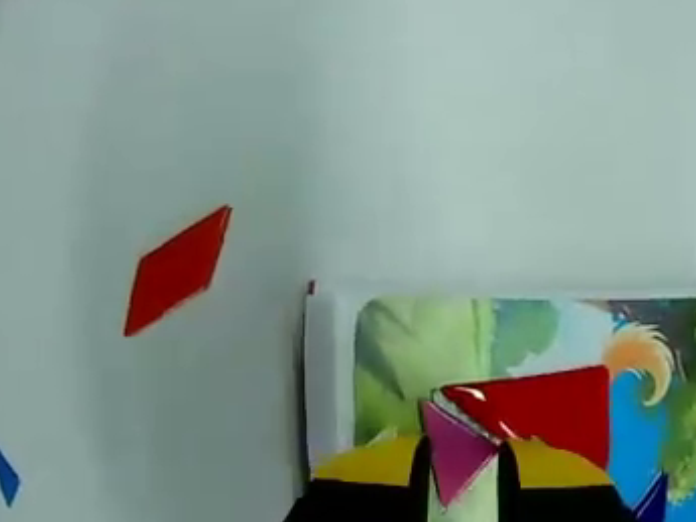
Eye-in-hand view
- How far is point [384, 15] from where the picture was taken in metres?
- 0.160 metres
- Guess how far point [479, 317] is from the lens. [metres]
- 0.130 metres
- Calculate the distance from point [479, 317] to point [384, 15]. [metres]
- 0.130 metres
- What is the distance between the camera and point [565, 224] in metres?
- 0.153 metres
